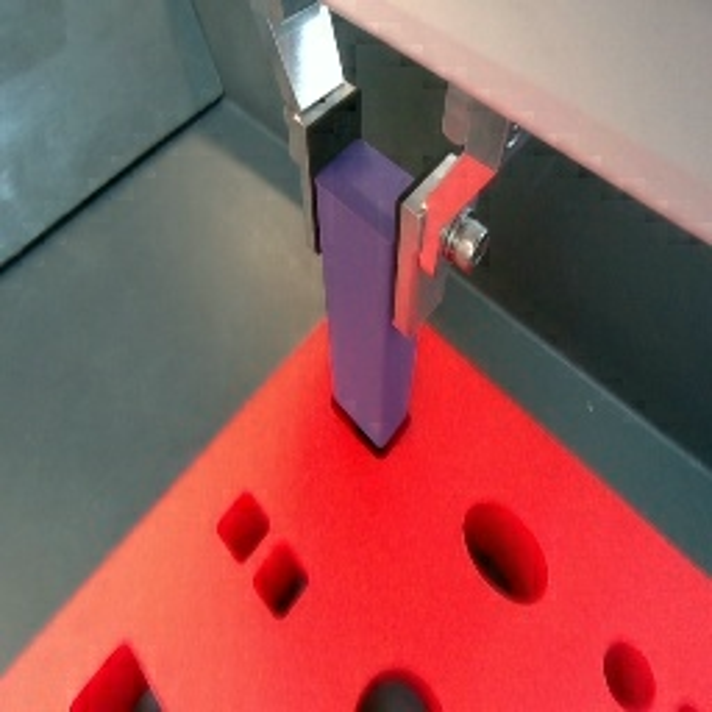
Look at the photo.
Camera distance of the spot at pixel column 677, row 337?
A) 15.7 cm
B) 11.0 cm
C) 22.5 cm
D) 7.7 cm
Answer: C
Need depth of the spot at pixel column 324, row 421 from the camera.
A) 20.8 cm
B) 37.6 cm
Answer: A
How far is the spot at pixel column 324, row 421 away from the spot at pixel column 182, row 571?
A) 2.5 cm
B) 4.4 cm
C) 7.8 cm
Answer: C
